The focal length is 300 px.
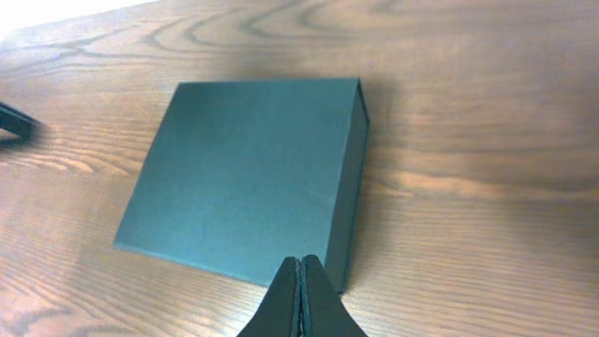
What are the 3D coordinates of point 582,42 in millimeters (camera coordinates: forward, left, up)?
(290, -275, 120)

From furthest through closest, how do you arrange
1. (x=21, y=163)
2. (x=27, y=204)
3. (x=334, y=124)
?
(x=21, y=163) → (x=27, y=204) → (x=334, y=124)

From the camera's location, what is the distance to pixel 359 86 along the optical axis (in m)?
0.263

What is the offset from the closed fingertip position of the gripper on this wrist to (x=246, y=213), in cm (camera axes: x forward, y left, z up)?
(14.5, 3.9, -0.2)

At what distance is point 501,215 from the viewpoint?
0.261 meters

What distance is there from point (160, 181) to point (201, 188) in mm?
49

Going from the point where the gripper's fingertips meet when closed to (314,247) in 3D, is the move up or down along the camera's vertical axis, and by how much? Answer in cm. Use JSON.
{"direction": "down", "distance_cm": 2.1}

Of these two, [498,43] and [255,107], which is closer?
[255,107]

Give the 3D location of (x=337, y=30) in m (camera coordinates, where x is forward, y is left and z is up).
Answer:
(0.397, -0.053, 0.179)

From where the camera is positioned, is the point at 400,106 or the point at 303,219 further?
the point at 400,106

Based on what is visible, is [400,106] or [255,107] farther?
[400,106]

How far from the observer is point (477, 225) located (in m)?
0.264

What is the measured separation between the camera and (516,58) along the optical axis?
1.002 ft

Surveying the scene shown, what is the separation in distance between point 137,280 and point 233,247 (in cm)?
20.4

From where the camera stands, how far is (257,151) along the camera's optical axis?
0.849 ft

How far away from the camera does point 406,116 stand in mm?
322

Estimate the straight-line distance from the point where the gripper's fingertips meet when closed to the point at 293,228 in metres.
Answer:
0.128

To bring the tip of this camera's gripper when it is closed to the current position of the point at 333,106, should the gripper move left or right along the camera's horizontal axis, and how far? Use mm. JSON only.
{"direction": "right", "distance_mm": 31}

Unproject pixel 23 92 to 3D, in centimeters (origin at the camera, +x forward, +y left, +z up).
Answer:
(61.1, 55.4, 15.2)

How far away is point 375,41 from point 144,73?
372 mm

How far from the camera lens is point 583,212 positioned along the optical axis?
0.243 meters

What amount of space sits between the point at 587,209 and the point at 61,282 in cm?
57.8

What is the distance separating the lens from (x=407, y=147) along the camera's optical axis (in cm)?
31.0

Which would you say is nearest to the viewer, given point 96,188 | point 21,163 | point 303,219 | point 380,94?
point 303,219

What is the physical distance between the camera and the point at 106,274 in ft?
1.236

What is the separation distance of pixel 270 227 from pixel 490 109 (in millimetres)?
243

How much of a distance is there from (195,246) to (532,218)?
11.05 inches
